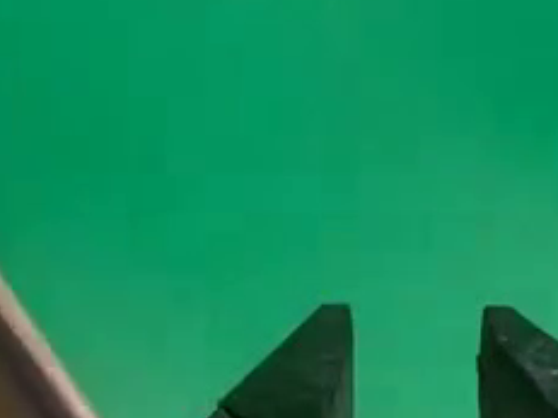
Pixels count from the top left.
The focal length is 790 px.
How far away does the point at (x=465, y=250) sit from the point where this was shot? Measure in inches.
6.9 inches
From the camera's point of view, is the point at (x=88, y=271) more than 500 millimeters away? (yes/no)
no
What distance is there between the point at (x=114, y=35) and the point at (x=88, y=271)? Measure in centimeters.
6.8 centimeters
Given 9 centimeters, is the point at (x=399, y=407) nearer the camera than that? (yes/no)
no
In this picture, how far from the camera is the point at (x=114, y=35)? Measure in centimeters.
20.1 centimeters
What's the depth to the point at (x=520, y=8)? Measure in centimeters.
15.5 centimeters
